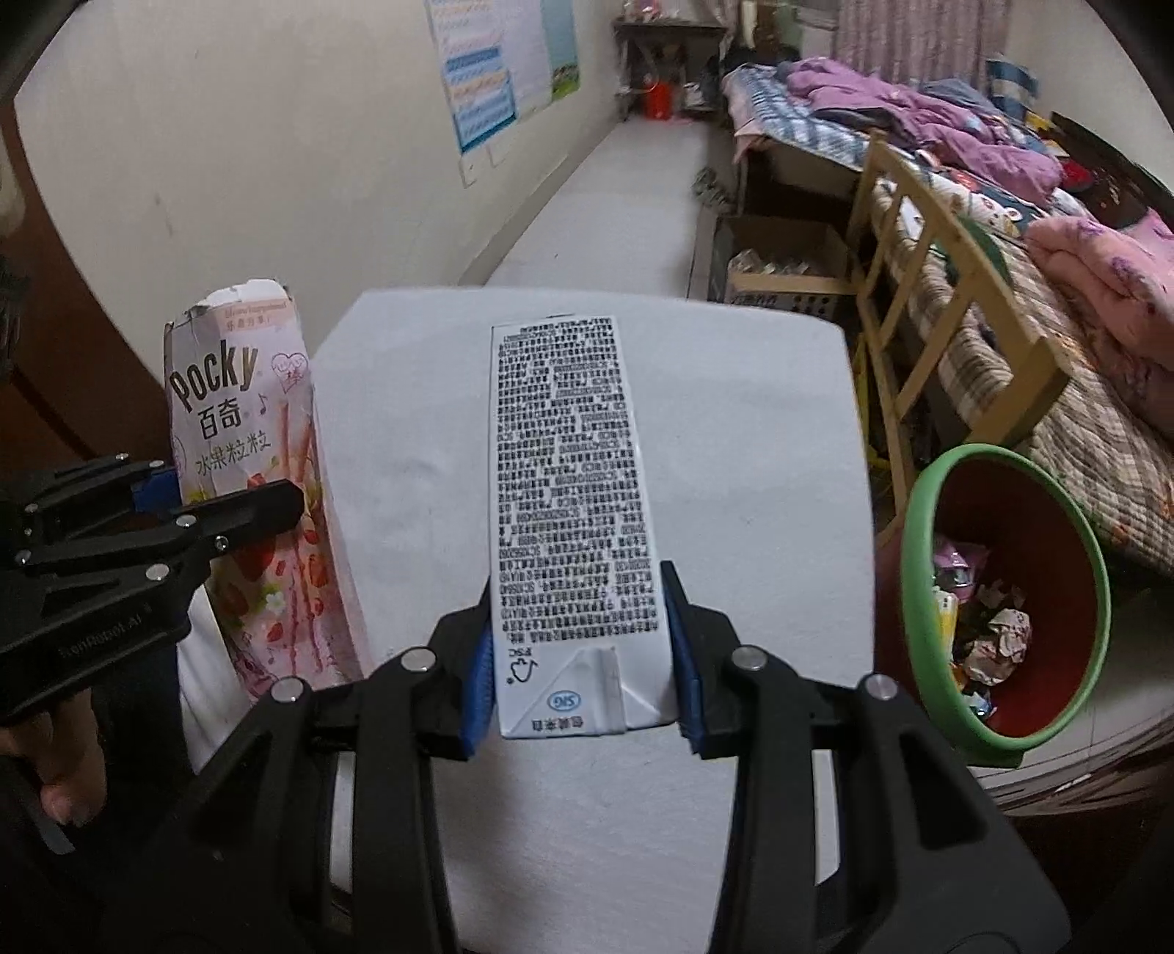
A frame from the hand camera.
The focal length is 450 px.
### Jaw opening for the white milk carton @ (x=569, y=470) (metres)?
0.036

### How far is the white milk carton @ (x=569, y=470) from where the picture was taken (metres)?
0.107

